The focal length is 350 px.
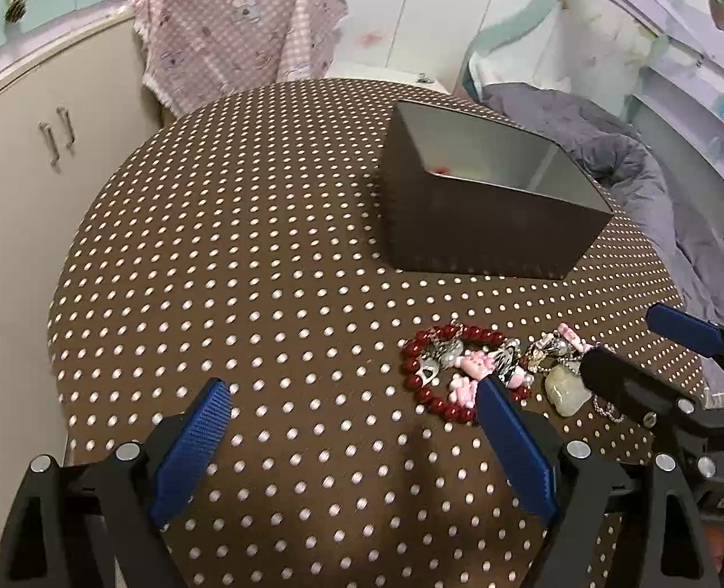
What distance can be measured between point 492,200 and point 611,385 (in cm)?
10.3

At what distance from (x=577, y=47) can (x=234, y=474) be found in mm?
2148

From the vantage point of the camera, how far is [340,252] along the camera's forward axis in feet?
0.649

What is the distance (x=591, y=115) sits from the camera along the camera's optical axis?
1.163m

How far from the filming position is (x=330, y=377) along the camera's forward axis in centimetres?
15.1

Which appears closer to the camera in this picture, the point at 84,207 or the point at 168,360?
the point at 168,360

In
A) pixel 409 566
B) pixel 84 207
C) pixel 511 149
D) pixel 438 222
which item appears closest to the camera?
pixel 409 566

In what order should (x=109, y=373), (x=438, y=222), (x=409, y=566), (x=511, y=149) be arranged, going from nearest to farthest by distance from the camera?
(x=409, y=566)
(x=109, y=373)
(x=438, y=222)
(x=511, y=149)

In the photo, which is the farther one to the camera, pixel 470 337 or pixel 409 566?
pixel 470 337

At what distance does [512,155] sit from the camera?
0.237 metres

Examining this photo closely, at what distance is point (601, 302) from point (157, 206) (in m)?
0.326

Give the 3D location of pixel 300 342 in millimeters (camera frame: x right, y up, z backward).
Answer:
(-29, -22, -159)

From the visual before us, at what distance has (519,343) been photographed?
0.182 m

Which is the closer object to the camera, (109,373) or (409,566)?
(409,566)

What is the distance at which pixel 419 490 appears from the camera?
12.7cm

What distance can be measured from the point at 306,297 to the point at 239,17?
927 millimetres

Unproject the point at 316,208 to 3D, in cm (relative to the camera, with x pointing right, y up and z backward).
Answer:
(-2.9, 5.5, -21.7)

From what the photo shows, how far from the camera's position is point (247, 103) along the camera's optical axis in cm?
29.8

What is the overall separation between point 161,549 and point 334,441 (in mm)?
97

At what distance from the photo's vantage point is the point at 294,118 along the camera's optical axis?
11.40 inches

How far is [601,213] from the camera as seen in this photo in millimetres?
170

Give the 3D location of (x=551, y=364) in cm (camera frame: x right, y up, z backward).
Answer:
(11.0, -4.1, -17.6)

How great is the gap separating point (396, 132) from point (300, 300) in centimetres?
11.5
